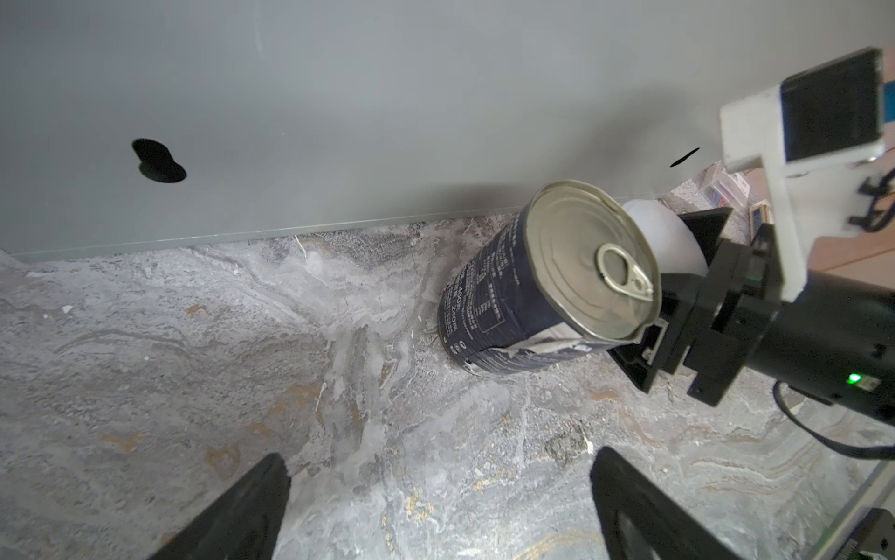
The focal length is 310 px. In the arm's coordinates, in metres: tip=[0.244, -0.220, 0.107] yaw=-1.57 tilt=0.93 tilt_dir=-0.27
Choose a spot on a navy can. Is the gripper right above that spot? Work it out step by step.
Navy can: pixel (557, 292)
Going straight down, the gripper lands at: (376, 455)
Gap right in the image ≈ 0.049 m
Gap up in the image ≈ 0.058 m
Image right, in the arm's axes = (cos(yaw), sin(yaw)) = (cos(-1.57), sin(-1.57)) = (0.001, -1.000)
Image up, in the arm's axes = (-sin(yaw), cos(yaw)) = (1.000, 0.001)
Move = gap right × image right + gap up × image up = 0.049 × (0.001, -1.000) + 0.058 × (1.000, 0.001) = (0.058, -0.049) m
Target = tip + move = (0.244, -0.220) + (0.058, -0.049) = (0.302, -0.269) m
Distance to move = √(0.058² + (-0.049)²) = 0.076 m
Lined up (within 0.02 m)? 0.076 ≥ 0.02, so no
